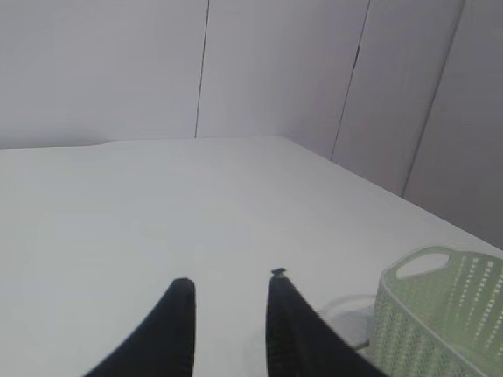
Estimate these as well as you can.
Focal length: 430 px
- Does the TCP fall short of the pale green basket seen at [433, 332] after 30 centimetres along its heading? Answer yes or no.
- No
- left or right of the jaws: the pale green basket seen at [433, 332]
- Right
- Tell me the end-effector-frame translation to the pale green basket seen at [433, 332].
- 13.0 centimetres to the right, then 10.7 centimetres down, then 12.6 centimetres forward
